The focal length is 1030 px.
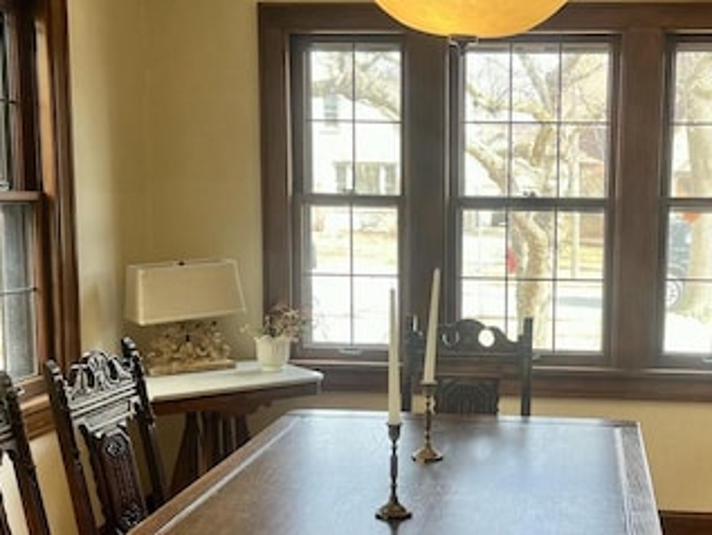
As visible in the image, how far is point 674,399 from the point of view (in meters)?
4.05

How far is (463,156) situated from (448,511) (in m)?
2.33

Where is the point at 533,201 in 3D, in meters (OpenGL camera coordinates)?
(0.73, 0.27, -4.21)

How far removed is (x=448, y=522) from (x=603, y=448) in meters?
0.74

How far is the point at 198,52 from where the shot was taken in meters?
4.40

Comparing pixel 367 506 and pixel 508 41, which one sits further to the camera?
pixel 508 41

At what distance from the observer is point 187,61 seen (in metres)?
4.41

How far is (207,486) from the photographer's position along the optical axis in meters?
2.38

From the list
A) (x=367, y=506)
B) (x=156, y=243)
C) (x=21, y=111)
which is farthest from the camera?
(x=156, y=243)

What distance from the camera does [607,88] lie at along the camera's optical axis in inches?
161

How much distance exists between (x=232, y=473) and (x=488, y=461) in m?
0.63

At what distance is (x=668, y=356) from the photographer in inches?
162

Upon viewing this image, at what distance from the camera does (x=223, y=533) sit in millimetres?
2067

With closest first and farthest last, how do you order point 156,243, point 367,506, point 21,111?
point 367,506 → point 21,111 → point 156,243

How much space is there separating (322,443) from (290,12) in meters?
2.13

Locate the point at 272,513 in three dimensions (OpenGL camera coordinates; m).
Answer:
(-0.17, -0.52, -2.19)

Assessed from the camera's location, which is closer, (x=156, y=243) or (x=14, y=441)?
(x=14, y=441)

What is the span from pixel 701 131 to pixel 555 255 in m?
0.77

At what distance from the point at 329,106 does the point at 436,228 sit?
0.69 metres

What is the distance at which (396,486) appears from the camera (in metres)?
2.23

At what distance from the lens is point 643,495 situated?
2.25 metres

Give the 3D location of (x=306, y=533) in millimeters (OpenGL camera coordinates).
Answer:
(-97, -530, -2050)

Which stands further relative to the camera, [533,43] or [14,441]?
[533,43]
